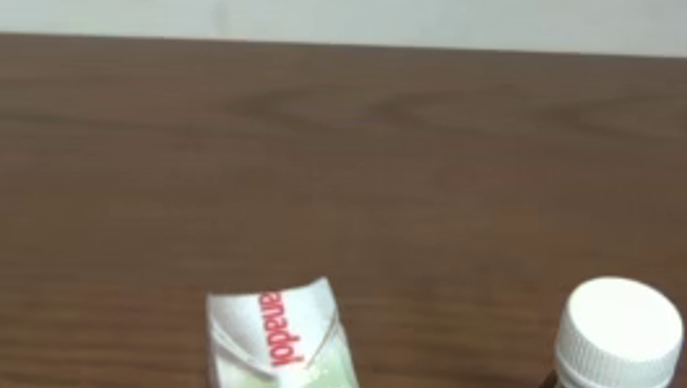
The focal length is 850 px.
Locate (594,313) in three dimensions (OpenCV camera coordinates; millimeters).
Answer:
(62, 29, 204)

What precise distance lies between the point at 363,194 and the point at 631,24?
0.913 ft

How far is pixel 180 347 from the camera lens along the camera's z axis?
1.163ft

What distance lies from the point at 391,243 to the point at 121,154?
168 mm

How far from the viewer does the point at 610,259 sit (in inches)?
16.09

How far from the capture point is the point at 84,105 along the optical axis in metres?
0.529

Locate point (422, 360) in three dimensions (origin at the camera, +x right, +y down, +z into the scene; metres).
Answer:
(0.033, 0.069, 0.349)

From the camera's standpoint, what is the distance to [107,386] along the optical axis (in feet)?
1.103

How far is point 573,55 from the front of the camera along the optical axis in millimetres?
616

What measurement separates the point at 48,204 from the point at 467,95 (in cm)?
26.7

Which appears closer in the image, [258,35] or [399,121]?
[399,121]

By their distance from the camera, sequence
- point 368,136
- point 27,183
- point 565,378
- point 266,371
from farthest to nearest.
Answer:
point 368,136, point 27,183, point 266,371, point 565,378

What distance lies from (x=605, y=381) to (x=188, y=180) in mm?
304

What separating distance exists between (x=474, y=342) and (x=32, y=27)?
0.413 m

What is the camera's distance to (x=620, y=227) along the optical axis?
43.3 cm

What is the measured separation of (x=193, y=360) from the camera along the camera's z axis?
34.9cm

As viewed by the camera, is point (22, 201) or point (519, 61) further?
point (519, 61)

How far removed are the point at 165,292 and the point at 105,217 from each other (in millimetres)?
70

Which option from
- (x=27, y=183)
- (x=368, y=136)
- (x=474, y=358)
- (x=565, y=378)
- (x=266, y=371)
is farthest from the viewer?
(x=368, y=136)

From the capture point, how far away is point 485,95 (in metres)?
0.557

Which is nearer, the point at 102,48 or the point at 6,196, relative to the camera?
the point at 6,196

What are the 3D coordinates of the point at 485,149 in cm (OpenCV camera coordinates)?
(8.5, -2.6, 49.6)

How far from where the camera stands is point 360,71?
58.2 centimetres
